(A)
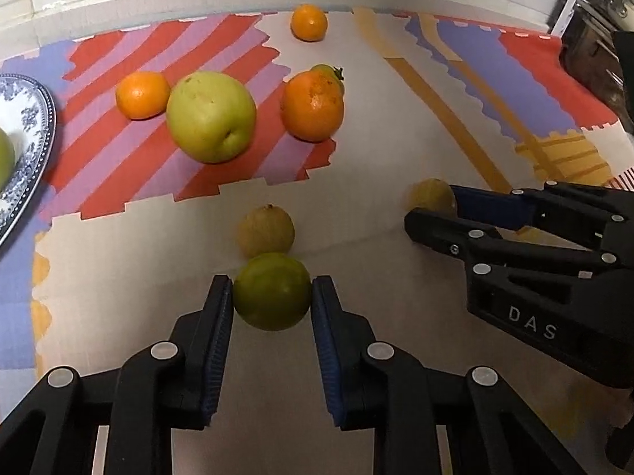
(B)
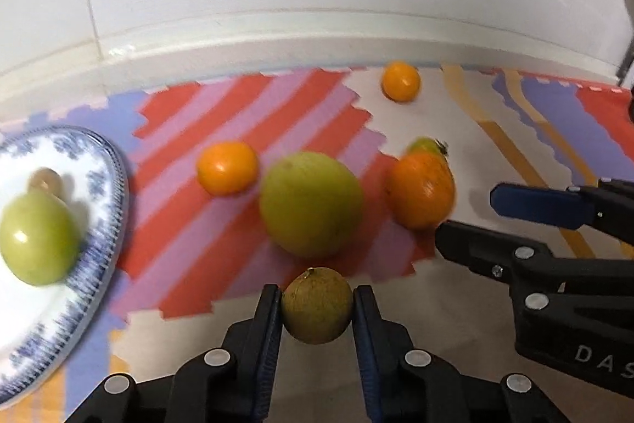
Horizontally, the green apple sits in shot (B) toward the left.
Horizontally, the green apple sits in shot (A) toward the left.
